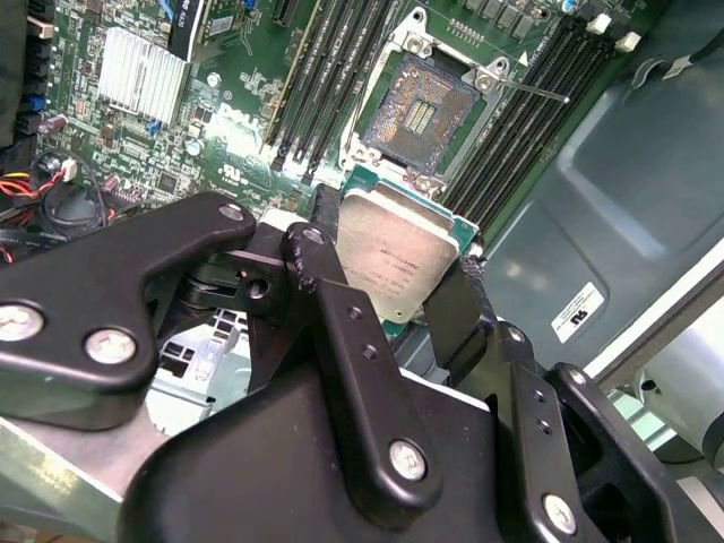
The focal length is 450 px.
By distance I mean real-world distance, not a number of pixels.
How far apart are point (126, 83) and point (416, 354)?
0.915ft

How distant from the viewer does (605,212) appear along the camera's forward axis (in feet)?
0.747

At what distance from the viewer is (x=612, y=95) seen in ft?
0.863

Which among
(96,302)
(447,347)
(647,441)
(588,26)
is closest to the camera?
(96,302)

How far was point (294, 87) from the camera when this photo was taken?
267 mm

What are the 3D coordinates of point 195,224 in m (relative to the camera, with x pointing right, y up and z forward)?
(-0.034, 0.009, 0.093)

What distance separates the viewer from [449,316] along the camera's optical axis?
0.144 meters

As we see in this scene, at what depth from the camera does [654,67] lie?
0.239 m

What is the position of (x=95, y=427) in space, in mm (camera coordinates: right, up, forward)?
(-36, -21, 60)

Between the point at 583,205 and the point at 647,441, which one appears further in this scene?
the point at 647,441

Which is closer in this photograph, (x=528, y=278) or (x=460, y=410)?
(x=460, y=410)

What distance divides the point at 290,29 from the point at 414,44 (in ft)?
0.233

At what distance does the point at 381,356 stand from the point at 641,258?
0.545ft

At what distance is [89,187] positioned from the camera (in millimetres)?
303

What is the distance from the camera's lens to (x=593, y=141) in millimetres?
266

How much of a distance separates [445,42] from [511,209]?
4.67 inches

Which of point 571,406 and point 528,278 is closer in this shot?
point 571,406

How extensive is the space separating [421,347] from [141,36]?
286 millimetres

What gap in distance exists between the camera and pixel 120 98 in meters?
0.266

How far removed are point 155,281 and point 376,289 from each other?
9.0cm

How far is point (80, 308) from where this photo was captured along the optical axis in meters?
0.063

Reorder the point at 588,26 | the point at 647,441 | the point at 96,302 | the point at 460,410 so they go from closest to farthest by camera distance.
the point at 96,302 < the point at 460,410 < the point at 588,26 < the point at 647,441

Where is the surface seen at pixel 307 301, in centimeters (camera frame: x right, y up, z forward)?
(-1.1, -0.7, 9.1)
